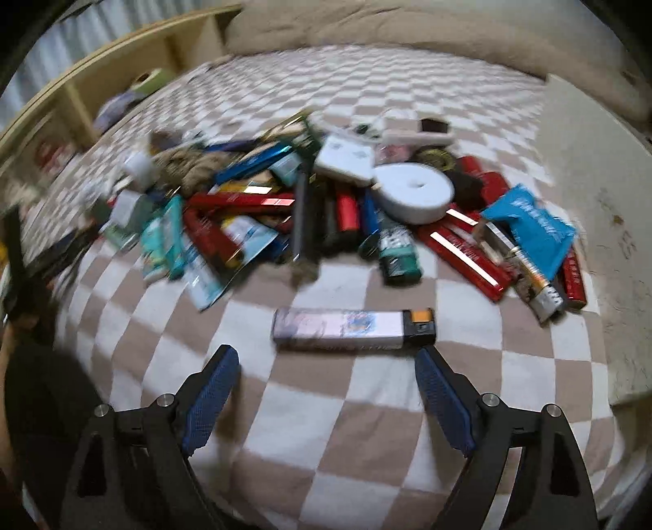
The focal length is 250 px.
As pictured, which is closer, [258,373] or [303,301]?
[258,373]

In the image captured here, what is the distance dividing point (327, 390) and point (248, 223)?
0.374 feet

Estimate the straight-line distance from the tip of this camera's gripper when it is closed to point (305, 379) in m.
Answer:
0.02

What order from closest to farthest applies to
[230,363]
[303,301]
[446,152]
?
[230,363], [303,301], [446,152]

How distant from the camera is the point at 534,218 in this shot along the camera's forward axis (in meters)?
0.12

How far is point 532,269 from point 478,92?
42.3 cm

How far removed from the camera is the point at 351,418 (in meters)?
0.10

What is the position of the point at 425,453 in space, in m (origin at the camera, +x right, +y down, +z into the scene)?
(0.043, 0.077, 0.087)

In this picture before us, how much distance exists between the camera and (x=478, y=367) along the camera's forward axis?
10.3 cm

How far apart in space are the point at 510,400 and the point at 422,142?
0.17m

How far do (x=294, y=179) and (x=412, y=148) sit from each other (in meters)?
0.10

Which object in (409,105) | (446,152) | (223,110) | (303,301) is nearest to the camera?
(303,301)

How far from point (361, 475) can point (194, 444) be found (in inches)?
2.82

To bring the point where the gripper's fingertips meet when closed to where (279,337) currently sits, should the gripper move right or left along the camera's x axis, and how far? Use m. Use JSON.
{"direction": "left", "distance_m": 0.025}

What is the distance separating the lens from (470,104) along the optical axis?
0.27 m

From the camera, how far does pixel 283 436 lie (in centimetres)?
9.9

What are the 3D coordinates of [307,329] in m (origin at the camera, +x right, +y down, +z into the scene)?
(-0.010, 0.023, 0.117)

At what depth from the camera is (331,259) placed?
15.2 centimetres

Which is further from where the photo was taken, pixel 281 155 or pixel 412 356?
pixel 281 155

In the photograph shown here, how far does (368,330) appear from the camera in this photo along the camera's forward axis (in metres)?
0.11

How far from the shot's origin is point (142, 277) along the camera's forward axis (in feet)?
0.52

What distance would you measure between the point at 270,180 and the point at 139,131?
1.663 feet

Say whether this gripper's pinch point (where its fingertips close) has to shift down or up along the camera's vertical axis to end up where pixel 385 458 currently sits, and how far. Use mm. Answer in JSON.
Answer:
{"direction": "down", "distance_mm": 42}

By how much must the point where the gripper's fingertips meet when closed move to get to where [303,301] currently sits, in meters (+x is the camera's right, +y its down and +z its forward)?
(-0.015, -0.025, 0.008)

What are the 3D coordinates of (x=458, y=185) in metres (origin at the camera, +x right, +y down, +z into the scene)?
(0.091, -0.066, 0.151)

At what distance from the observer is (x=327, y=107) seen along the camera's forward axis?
284 millimetres

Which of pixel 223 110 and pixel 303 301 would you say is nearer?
pixel 303 301
